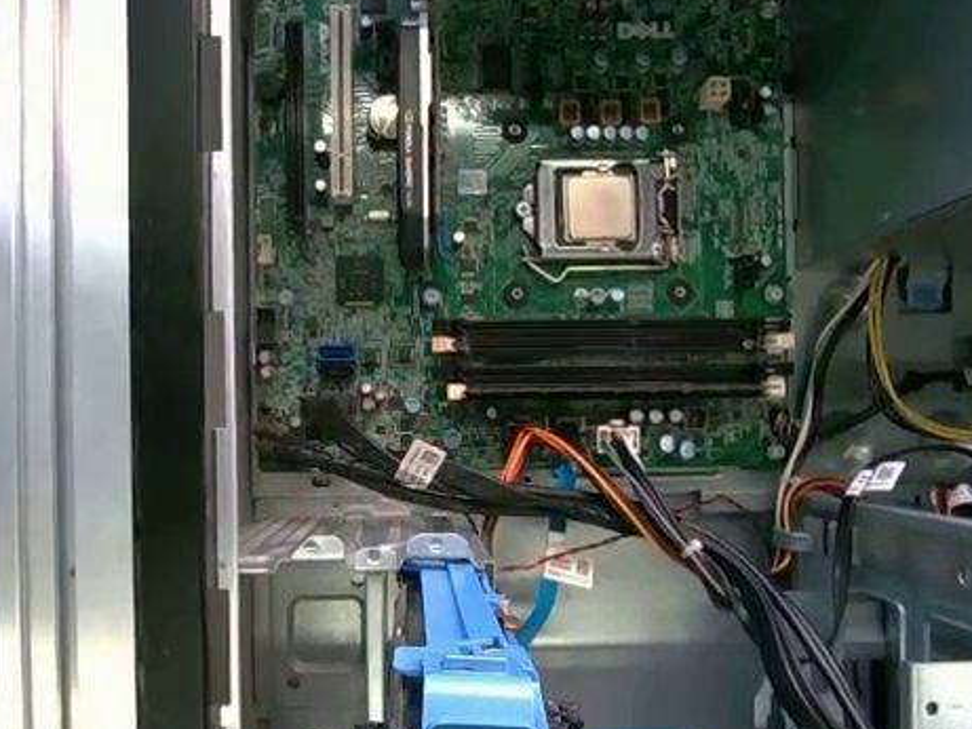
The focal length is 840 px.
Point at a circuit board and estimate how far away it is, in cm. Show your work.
Location: (637, 64)
Opposite edges: (254, 206), (783, 206)
Span in pixels = 783 - 254 = 529 px
Physical span ≈ 24.2 cm
Depth = focal length · physical span / span in pixels = 840 · 24.2 / 529 = 38.4 cm
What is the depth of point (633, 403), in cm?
37.7
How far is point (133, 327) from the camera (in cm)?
22.2
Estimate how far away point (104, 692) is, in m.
0.397
